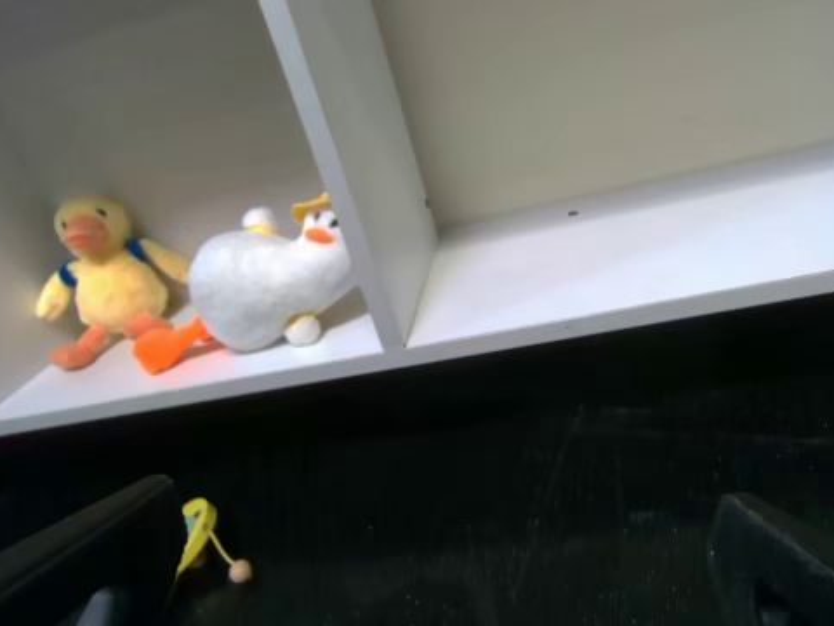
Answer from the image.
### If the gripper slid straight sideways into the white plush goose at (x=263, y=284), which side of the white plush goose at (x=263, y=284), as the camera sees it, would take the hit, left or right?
right

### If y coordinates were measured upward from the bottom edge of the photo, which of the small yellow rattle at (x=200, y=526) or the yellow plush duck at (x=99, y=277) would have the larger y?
the yellow plush duck

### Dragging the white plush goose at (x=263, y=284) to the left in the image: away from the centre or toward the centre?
away from the centre

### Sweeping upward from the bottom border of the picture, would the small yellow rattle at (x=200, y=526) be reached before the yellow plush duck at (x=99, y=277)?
yes

